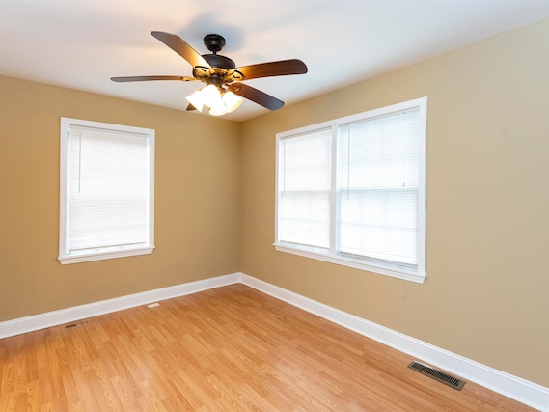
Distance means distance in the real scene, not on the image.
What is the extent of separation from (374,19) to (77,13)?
200 cm

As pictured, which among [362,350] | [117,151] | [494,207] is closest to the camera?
[494,207]

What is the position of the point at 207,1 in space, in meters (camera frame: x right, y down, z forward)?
(-0.42, -1.27, 1.74)

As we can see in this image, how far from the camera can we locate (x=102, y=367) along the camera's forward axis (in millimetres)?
2341

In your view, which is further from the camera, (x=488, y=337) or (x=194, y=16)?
(x=488, y=337)

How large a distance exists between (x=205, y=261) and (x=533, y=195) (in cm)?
378

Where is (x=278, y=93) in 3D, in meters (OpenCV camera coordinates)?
(0.04, -1.33, 3.33)

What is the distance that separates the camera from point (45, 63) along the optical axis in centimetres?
253

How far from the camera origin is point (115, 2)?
174 cm

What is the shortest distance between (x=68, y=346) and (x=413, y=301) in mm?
3284

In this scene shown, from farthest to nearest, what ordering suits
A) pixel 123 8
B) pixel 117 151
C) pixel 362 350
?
pixel 117 151, pixel 362 350, pixel 123 8

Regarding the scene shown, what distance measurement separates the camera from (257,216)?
14.5ft

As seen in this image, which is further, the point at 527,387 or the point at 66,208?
the point at 66,208

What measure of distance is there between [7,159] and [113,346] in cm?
217

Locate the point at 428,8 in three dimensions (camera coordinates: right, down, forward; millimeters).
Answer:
(985, -1267, 1849)

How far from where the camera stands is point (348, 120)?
3109 mm

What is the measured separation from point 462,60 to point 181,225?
144 inches

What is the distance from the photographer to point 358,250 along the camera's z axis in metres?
3.10

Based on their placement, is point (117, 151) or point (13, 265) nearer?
point (13, 265)

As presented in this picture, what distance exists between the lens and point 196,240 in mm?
4220

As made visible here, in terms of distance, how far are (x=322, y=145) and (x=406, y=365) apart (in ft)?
7.82

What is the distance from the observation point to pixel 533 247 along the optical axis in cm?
204

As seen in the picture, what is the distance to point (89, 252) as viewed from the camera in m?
3.31
